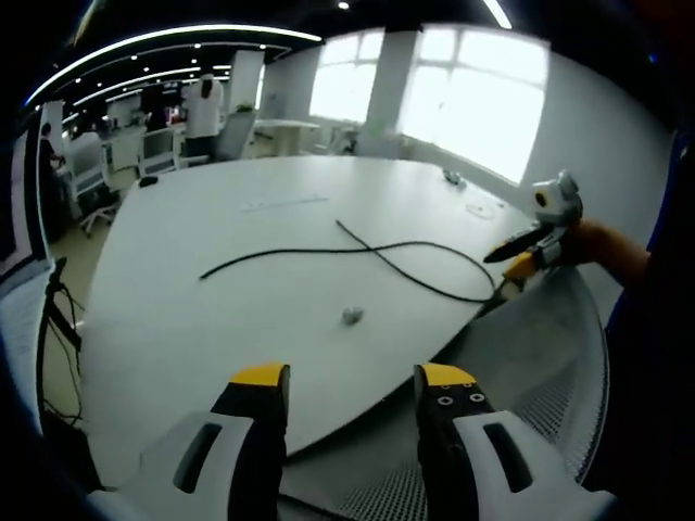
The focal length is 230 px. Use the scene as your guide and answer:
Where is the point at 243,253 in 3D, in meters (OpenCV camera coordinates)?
(-0.224, -0.020, 0.441)

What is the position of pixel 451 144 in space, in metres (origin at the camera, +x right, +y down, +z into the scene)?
(1.061, -1.262, 2.053)

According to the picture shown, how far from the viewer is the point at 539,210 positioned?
10.27 inches

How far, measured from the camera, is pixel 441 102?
1.922 meters

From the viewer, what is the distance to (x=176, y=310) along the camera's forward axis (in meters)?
0.291

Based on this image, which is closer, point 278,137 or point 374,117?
point 374,117

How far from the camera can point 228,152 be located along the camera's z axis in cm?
115.0

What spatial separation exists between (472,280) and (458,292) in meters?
0.086

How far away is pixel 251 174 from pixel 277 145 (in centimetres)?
277.0

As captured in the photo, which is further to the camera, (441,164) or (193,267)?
(441,164)

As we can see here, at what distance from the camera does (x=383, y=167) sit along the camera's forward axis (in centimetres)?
132.9

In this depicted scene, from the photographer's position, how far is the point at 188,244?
424mm

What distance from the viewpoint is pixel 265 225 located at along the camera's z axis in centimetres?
54.4

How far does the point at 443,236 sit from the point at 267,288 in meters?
0.558

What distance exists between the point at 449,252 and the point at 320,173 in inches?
26.23

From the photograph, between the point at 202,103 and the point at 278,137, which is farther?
the point at 278,137

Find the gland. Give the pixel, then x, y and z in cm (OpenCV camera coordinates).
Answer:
[350,317], at (-0.2, 8.7, 36.0)

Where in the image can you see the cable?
[371, 250]

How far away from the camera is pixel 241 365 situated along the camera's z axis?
261 millimetres
